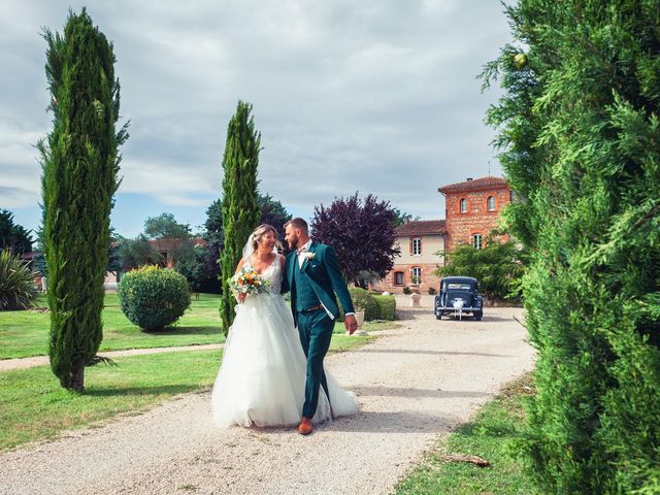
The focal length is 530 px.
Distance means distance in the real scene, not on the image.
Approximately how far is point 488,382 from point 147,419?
5.44m

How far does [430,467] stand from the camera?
4.76 metres

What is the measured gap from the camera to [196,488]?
4.31m

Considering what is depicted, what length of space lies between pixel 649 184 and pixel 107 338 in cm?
1692

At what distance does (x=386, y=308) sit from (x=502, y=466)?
19044 mm

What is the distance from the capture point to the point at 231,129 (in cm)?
1154

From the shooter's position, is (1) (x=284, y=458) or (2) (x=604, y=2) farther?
(1) (x=284, y=458)

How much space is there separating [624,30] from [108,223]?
24.7 feet

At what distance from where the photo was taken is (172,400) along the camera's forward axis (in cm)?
757

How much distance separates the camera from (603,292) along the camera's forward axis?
276cm

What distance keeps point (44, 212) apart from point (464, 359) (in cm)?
865

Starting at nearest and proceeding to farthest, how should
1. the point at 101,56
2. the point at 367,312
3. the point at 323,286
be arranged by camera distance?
the point at 323,286 < the point at 101,56 < the point at 367,312

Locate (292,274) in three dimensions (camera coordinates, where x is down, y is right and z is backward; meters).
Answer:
(0.33, -0.45, -6.41)

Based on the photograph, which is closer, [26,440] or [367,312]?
[26,440]

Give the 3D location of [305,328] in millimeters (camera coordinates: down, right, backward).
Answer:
(944, -283, -6207)

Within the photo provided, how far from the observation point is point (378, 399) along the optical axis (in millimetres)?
7613

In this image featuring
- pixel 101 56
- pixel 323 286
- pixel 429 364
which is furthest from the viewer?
pixel 429 364

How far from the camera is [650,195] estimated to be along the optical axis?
2.60 m

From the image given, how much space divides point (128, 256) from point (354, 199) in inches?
1439

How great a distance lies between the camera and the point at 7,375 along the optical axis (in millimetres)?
9695

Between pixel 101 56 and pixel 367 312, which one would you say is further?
pixel 367 312

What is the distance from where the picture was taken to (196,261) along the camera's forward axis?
48875 millimetres

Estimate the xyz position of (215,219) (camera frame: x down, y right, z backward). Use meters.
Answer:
(-2.60, -10.53, -48.72)
